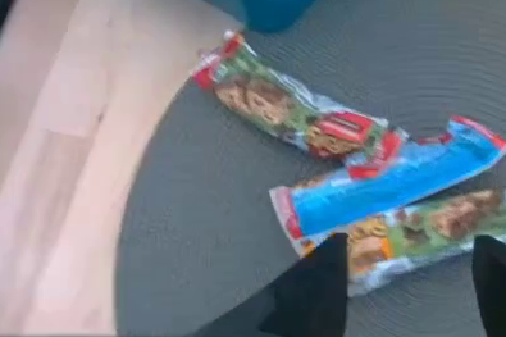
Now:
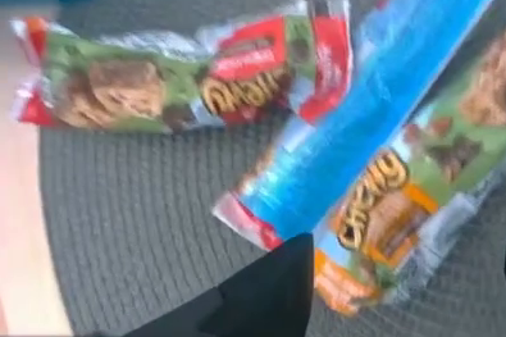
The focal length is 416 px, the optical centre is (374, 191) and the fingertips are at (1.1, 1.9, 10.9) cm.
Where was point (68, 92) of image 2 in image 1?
[232, 81]
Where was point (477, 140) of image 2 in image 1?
[429, 236]
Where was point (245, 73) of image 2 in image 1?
[336, 135]
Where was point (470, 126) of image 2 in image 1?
[430, 227]
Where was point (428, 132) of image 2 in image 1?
[408, 219]
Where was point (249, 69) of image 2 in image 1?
[339, 134]
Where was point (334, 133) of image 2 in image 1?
[362, 191]
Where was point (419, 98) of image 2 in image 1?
[414, 199]
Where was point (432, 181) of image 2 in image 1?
[396, 243]
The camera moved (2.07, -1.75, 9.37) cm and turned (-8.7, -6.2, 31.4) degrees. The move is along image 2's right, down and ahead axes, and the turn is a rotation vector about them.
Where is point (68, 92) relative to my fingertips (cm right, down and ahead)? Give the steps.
Same point in image 1: (232, 81)
Lens distortion: small
Without the rotation = (232, 81) rotated by (8.7, 6.2, -31.4) degrees = (222, 99)
Parallax in x = 222 - 68 = 154 px
Pixels from centre = 222 - 374 = -152 px
Depth = (focal length * move right - pixels from centre * move ahead) / parallax = (416 * 2.07 - (-152) * 9.37) / 154 = (861.12 - (-1424.24)) / 154 = 2285.36 / 154 = 14.8 cm
Right of the camera = (x - centre x) * depth / focal length = (68 - 374) * 14.8 / 416 = -10.9 cm
Down from the camera = (y - centre y) * depth / focal length = (92 - 191) * 14.8 / 416 = -3.5 cm
Offset = (right, down, depth) - fingertips = (-10.9, -3.5, 14.8) - (1.1, 1.9, 10.9) = (-12.0, -5.4, 3.9) cm
Is that point where the fingertips would close? no
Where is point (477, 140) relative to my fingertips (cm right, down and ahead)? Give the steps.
Same point in image 1: (429, 236)
Lens distortion: small
Without the rotation = (429, 236) rotated by (8.7, 6.2, -31.4) degrees = (472, 128)
Parallax in y = 128 - 140 = -12 px
Pixels from centre = 128 - 191 = -63 px
Depth = (focal length * move down - pixels from centre * move ahead) / parallax = (416 * (-1.75) - (-63) * 9.37) / (-12) = (-728 - (-590.31)) / (-12) = -137.69 / (-12) = 11.5 cm
Right of the camera = (x - centre x) * depth / focal length = (477 - 374) * 11.5 / 416 = 2.8 cm
Down from the camera = (y - centre y) * depth / focal length = (140 - 191) * 11.5 / 416 = -1.4 cm
Offset = (right, down, depth) - fingertips = (2.8, -1.4, 11.5) - (1.1, 1.9, 10.9) = (1.7, -3.3, 0.6) cm
Is that point where the fingertips would close? no
